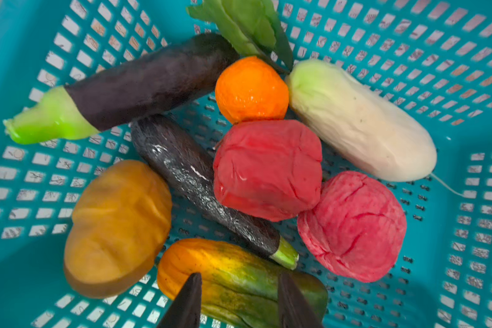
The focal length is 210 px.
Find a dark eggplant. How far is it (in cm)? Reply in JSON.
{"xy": [161, 81], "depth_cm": 15.0}
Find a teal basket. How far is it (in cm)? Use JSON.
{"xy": [445, 44], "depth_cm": 14.1}
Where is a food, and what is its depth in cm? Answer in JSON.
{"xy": [116, 238], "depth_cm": 13.1}
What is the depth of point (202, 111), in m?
0.21
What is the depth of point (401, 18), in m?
0.13
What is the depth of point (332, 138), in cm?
16.8
